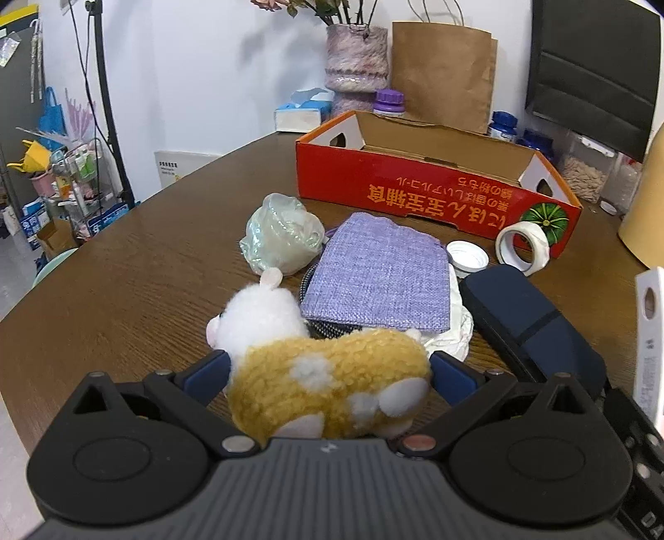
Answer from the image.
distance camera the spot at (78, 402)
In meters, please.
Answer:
0.062 m
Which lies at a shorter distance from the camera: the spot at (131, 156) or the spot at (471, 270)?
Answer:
the spot at (471, 270)
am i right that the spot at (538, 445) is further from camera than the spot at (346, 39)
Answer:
no
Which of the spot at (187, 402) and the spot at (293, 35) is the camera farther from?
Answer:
the spot at (293, 35)
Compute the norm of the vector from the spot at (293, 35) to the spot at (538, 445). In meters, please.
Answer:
0.860 m
